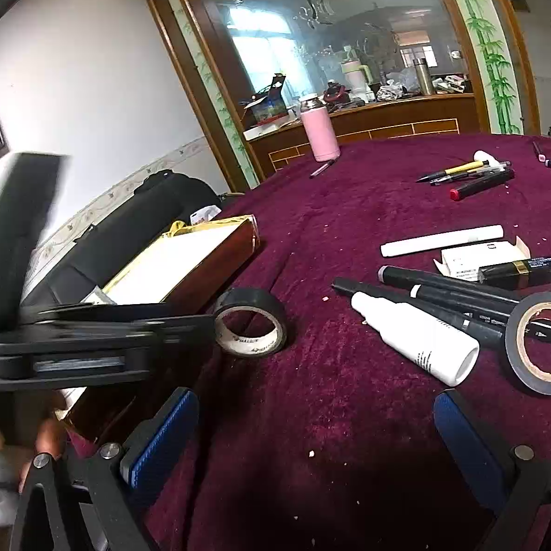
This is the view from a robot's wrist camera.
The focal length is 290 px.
Tell me the move, in the camera's own directions (left/right, up/down, forward/back), that brings the white tube at (488, 233) to where the white bottle at (442, 350) is. Use mm. Answer: left by 98 / down by 95 / back by 89
Is the white bottle wider than a width of 50 mm? Answer: no
